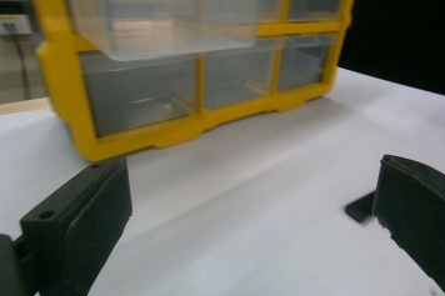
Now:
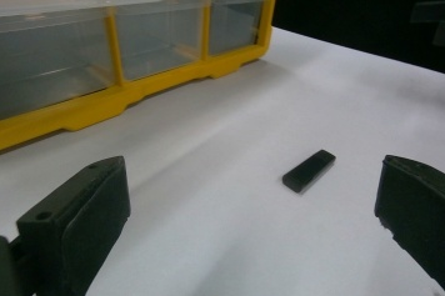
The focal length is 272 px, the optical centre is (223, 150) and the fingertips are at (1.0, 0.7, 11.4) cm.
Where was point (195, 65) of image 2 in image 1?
[263, 99]
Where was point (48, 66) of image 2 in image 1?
[143, 95]
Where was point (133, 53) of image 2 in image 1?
[209, 86]
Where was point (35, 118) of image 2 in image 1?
[133, 135]
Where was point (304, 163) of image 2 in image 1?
[368, 196]
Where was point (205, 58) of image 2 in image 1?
[273, 93]
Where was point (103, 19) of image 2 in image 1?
[194, 59]
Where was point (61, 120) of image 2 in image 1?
[151, 139]
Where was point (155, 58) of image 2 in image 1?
[227, 91]
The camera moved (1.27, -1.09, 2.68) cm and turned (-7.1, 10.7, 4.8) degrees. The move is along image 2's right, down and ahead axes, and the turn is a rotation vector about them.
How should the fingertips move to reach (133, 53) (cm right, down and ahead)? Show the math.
In image 1: (209, 86)
Lens distortion: small, but the point shifts too little to triangulate reliably
Estimated depth ≈ 27.3 cm
Right of the camera ≈ -9.2 cm
Down from the camera ≈ -9.8 cm
Offset = (right, down, depth) - fingertips = (-9.2, -9.8, 27.3) - (1.0, 0.7, 11.4) = (-10.2, -10.5, 15.9) cm
Would closing now pinch that exact spot? no
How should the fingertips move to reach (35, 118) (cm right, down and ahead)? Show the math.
In image 1: (133, 135)
Lens distortion: small
Corrected for the turn = (133, 135) rotated by (7.1, -10.7, -4.8) degrees = (68, 109)
Disparity in x = 68 - 35 = 33 px
Pixels from centre = 68 - 223 = -155 px
Depth = (focal length * move right - pixels from centre * move ahead) / disparity = (272 * 1.27 - (-155) * 2.68) / 33 = (345.44 - (-415.4)) / 33 = 760.84 / 33 = 23.1 cm
Right of the camera ≈ -16.2 cm
Down from the camera ≈ -2.7 cm
Offset = (right, down, depth) - fingertips = (-16.2, -2.7, 23.1) - (1.0, 0.7, 11.4) = (-17.2, -3.4, 11.7) cm
Would closing now pinch that exact spot? no
